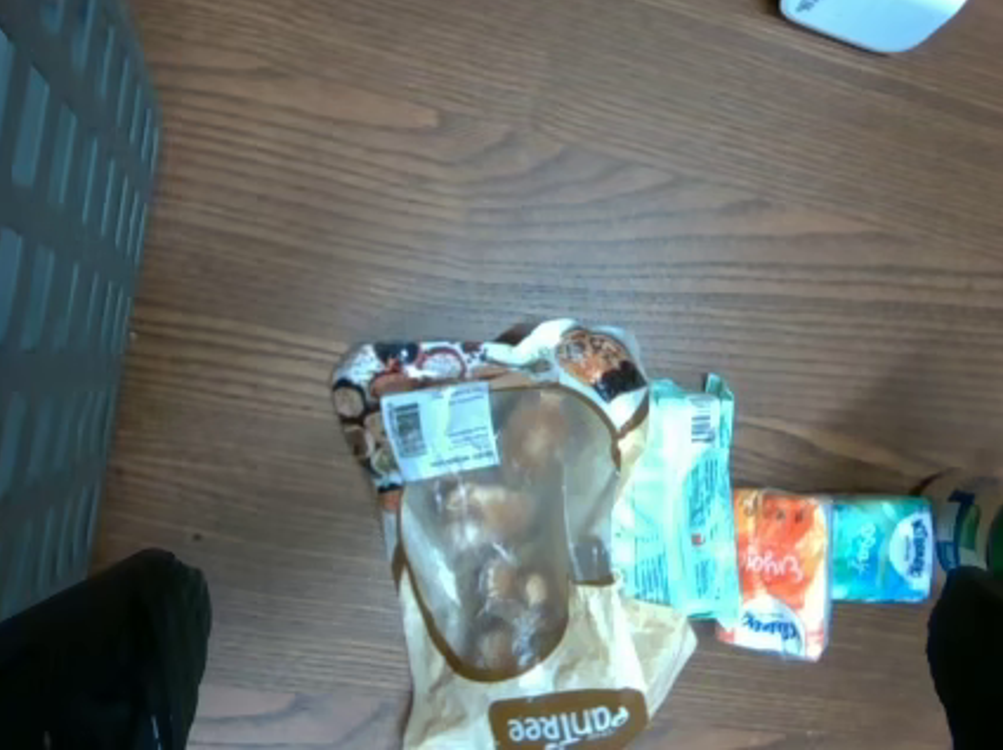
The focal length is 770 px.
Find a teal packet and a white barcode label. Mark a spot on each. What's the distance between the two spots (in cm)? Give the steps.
Teal packet: at (881, 524), depth ≈ 40.0 cm
White barcode label: at (442, 435), depth ≈ 33.7 cm
Gap in the image plane ≈ 22.7 cm
Depth gap = 40.0 − 33.7 = 6.3 cm
Total distance = √(gap in the image plane² + depth gap²) = √(22.7² + 6.3²) = 23.6 cm
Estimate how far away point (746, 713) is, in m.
0.402
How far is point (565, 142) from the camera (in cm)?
40.0
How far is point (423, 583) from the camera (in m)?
0.346
